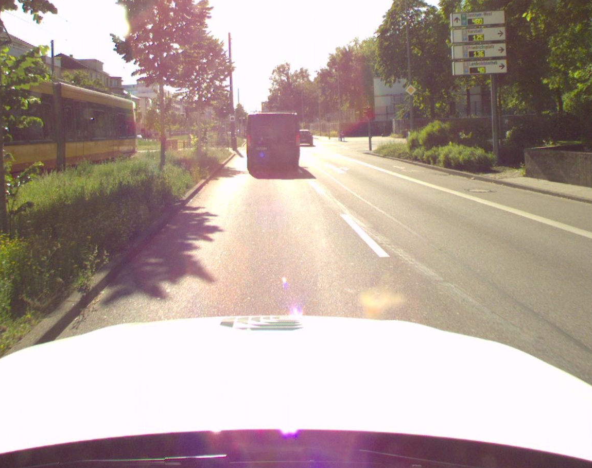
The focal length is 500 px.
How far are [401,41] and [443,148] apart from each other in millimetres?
9812

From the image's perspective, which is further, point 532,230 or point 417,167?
point 417,167

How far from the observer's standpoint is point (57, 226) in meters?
6.64

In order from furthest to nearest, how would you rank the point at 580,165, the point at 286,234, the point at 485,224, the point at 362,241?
1. the point at 580,165
2. the point at 485,224
3. the point at 286,234
4. the point at 362,241

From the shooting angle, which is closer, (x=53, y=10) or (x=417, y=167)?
(x=53, y=10)

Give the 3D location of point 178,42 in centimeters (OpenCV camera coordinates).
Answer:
(-357, -561, 1401)

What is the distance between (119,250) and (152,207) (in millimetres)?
2968

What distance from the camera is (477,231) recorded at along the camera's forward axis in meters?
7.62

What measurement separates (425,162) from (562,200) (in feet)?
34.0

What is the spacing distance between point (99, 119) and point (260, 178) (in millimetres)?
9535

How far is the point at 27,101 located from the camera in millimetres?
5921

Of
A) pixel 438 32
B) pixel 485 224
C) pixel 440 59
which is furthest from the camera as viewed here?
pixel 440 59

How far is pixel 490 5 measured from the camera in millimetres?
18762

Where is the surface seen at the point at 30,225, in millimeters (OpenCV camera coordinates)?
(-3536, -97, 6466)

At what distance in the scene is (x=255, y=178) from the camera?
15.7 meters

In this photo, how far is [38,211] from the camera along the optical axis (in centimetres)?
684

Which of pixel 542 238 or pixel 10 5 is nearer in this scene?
pixel 10 5

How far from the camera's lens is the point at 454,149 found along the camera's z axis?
18341mm

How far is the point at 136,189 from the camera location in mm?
8993

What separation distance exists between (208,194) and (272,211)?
294cm

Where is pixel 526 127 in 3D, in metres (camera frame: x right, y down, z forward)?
(8.62, -4.02, 19.25)

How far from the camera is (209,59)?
76.8 feet

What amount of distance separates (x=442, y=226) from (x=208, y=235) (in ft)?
11.7
